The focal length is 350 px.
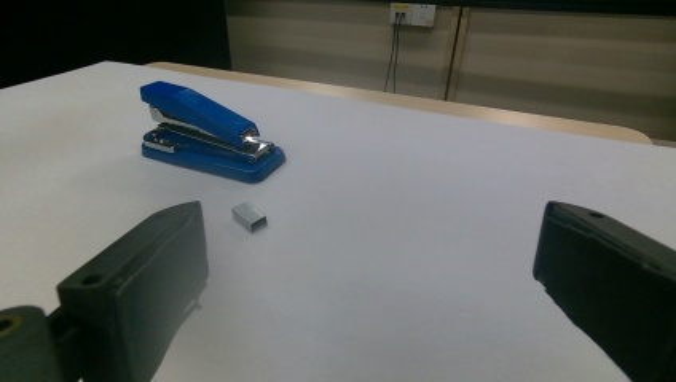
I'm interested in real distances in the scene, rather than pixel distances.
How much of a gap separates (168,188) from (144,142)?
0.071 m

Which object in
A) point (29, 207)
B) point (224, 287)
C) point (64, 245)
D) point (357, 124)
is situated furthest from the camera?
point (357, 124)

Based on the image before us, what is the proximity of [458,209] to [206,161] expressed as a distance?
203 millimetres

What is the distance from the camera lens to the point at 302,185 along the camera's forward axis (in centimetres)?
27.4

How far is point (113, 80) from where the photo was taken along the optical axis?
506mm

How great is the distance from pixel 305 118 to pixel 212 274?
0.752ft

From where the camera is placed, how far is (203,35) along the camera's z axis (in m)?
1.190

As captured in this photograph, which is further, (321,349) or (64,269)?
(64,269)

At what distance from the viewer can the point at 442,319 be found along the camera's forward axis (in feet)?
0.574

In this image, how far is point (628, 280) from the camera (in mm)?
62

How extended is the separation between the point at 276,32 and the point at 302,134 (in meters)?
1.380

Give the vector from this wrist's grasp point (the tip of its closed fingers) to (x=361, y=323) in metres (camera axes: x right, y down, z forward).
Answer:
(0.003, 0.058, 0.061)

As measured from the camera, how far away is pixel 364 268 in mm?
203

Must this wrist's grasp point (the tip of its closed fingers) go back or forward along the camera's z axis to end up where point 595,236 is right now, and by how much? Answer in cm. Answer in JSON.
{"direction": "back", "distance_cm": 4.4}

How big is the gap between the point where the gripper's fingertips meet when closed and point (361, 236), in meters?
0.116

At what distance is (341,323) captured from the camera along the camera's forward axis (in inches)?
6.81

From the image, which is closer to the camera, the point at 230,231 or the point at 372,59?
the point at 230,231

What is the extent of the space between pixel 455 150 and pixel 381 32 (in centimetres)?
122.1

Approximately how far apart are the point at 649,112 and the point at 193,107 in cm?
154.1

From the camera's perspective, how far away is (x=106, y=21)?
2.896 ft

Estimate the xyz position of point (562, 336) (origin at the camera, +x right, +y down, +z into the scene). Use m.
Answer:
(0.109, 0.071, 0.166)

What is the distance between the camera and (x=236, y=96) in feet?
1.460

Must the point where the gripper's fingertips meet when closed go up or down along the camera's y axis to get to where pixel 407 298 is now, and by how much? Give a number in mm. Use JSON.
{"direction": "down", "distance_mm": 49}

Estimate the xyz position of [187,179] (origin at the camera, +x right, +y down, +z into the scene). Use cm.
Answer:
(-12.3, -1.0, 28.4)

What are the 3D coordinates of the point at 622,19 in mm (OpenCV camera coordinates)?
(929, -559, 1117)

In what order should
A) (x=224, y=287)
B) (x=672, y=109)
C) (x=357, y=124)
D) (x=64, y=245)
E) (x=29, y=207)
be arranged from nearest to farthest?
(x=224, y=287), (x=64, y=245), (x=29, y=207), (x=357, y=124), (x=672, y=109)

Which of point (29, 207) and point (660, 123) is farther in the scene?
point (660, 123)
